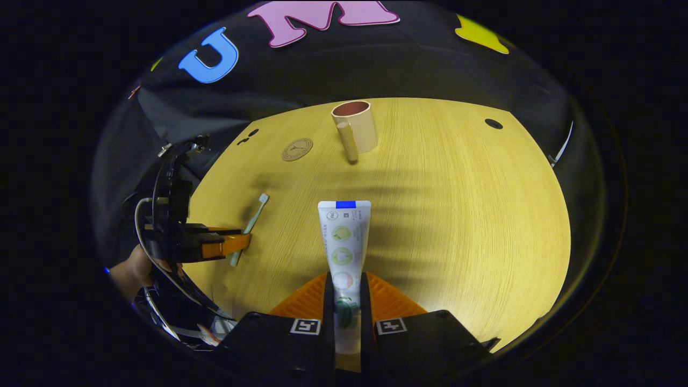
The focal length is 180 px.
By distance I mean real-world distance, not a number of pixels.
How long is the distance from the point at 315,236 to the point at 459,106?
562 millimetres

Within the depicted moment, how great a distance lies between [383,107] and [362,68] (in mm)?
157

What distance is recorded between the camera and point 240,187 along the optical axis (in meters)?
0.407

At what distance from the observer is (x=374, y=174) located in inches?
11.97

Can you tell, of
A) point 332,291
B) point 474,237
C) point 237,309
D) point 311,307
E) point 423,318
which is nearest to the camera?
point 423,318

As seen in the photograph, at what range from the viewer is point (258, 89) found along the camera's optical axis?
476mm

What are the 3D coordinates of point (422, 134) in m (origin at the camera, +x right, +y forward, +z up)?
(0.172, 0.335, 0.162)

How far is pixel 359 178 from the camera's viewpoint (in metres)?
0.309

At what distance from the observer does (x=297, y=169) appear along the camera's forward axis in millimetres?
374

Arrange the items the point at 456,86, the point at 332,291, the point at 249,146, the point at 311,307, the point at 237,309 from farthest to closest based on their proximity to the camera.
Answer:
1. the point at 249,146
2. the point at 456,86
3. the point at 237,309
4. the point at 332,291
5. the point at 311,307

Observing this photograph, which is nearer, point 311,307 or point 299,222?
point 311,307

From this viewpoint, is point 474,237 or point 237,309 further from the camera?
point 237,309

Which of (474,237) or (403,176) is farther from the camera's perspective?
(403,176)

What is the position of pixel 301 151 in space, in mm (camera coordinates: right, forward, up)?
(-109, 411, 133)

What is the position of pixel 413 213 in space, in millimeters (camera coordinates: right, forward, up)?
(102, 243, -25)

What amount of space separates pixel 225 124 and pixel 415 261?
3.093 feet

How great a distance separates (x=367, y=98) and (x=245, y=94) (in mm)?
503

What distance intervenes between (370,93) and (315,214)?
0.481 meters

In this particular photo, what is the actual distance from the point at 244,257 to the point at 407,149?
0.404 metres

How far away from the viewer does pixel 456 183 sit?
9.76 inches

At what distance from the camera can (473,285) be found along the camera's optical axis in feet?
0.508

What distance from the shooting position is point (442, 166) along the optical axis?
0.274m

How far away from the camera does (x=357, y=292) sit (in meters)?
0.114
